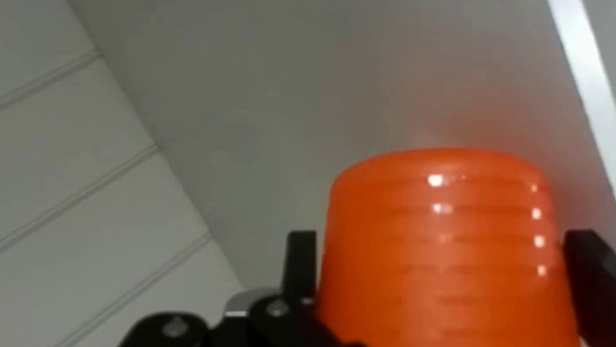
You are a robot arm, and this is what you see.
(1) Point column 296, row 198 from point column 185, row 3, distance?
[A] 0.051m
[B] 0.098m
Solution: B
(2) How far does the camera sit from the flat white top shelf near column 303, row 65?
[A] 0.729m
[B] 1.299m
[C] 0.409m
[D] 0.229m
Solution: D
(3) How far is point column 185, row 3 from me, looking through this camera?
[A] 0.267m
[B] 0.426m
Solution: A
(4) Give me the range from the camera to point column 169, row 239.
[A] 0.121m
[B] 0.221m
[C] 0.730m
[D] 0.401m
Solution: D
